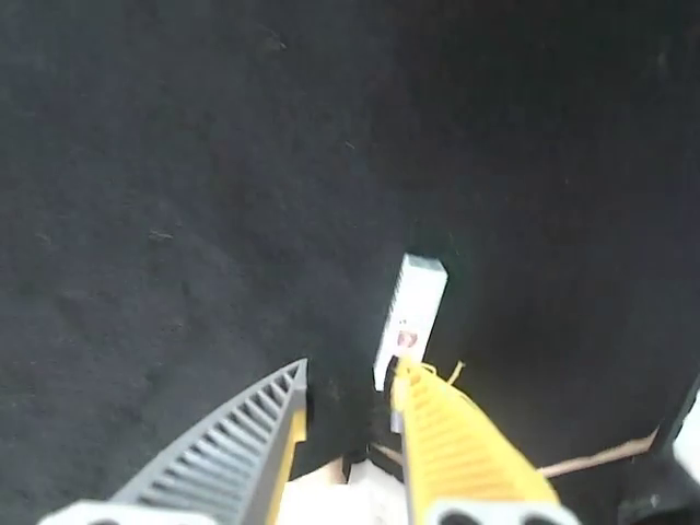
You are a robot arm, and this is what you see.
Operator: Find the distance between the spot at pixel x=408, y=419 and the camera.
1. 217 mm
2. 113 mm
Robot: 2.
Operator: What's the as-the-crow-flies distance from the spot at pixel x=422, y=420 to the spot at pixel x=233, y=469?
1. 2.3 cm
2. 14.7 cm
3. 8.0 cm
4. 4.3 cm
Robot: 4.
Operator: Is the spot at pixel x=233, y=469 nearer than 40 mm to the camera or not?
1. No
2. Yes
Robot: 1.
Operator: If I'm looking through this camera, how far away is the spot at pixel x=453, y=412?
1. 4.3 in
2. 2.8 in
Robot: 1.
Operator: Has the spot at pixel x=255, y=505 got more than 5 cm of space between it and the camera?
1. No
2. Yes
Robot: 2.
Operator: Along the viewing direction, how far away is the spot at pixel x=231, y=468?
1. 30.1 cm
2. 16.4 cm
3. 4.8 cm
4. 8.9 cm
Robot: 4.
